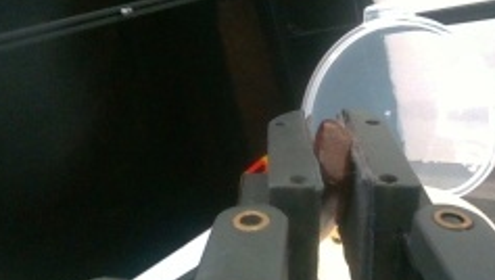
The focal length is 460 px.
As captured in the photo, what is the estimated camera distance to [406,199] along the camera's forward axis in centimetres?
7.6

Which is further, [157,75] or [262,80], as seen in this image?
[262,80]

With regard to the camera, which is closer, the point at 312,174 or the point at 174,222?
the point at 312,174

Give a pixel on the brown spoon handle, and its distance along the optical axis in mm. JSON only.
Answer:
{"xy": [329, 151], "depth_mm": 97}

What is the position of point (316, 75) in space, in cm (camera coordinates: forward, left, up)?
(37.3, -5.8, 5.3)

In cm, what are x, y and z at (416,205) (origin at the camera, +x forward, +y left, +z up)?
(7.7, -2.9, -1.1)

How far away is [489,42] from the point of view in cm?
159.2

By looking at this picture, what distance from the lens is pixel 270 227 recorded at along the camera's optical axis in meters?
0.070

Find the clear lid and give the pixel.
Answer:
(425,101)

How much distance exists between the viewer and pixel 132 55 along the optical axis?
130.6cm

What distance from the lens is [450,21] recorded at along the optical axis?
1.120 metres

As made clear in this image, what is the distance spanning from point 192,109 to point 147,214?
13.70 inches

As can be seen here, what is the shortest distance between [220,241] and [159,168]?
1.365 metres

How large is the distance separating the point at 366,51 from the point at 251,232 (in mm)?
295

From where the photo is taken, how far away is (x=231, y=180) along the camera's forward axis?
1.585m

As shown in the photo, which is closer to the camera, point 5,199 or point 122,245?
point 5,199

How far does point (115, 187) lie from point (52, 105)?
0.938 feet

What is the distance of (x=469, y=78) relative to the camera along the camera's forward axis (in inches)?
10.76

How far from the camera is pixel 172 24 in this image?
1.373m
